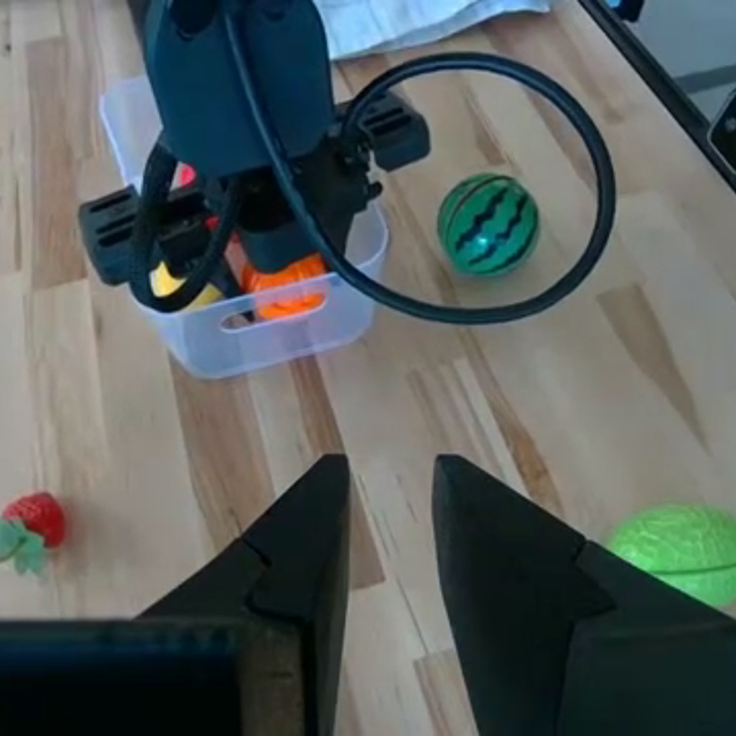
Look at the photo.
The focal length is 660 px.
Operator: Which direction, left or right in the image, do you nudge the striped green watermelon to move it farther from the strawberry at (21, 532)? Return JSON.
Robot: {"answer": "right"}
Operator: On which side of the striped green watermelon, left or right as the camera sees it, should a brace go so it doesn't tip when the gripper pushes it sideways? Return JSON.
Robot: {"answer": "right"}
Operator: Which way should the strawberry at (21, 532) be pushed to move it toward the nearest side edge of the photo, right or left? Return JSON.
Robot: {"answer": "left"}
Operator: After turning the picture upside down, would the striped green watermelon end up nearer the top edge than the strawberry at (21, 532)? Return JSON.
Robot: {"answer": "no"}
